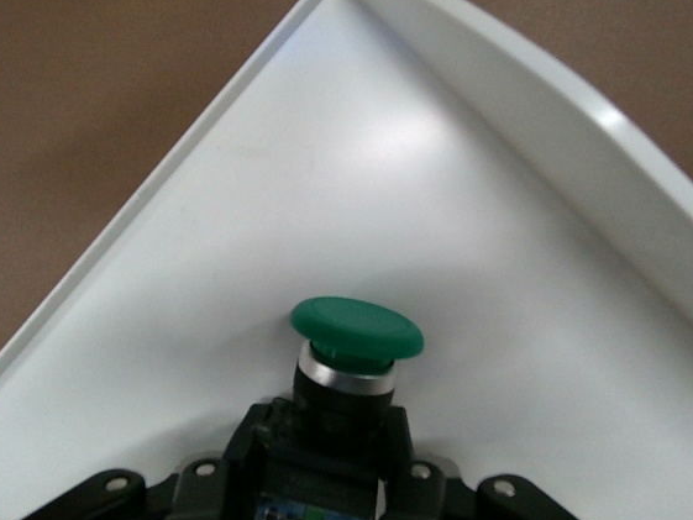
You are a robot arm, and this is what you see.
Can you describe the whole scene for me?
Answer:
The view looks into a corner of a smooth white tray with raised edges, with a plain brown surface beyond it. At the bottom, black mechanical parts with silver screws surround a black piece with a metal ring and a round green top. Nothing else is lying in the visible part of the tray.
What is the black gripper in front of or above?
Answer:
A white tray on a brown surface
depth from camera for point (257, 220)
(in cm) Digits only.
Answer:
18.2
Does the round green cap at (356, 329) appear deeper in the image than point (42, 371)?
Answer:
no
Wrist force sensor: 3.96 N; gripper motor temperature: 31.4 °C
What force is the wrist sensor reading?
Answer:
3.96 N
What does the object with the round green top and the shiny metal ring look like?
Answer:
A mushroom-style push button
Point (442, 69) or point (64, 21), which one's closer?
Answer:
point (442, 69)
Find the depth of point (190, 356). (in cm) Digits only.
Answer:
19.1
